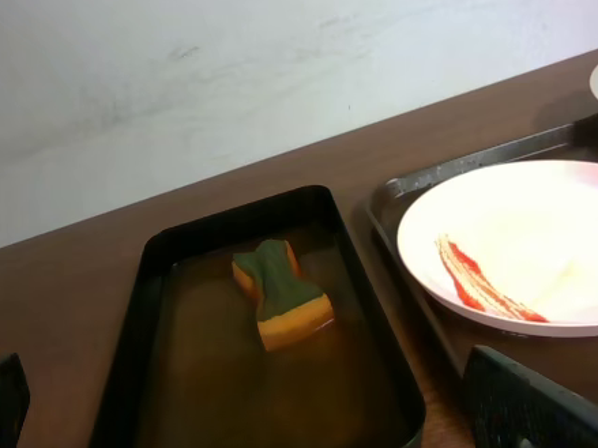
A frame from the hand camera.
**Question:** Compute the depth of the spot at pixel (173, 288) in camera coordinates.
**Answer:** around 42.0 centimetres

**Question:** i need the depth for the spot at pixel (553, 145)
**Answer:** around 45.2 centimetres

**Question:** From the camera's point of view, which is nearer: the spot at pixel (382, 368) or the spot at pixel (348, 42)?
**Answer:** the spot at pixel (382, 368)

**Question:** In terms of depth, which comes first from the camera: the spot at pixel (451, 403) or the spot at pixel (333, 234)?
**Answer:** the spot at pixel (451, 403)

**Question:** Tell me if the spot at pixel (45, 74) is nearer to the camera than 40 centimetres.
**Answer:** no

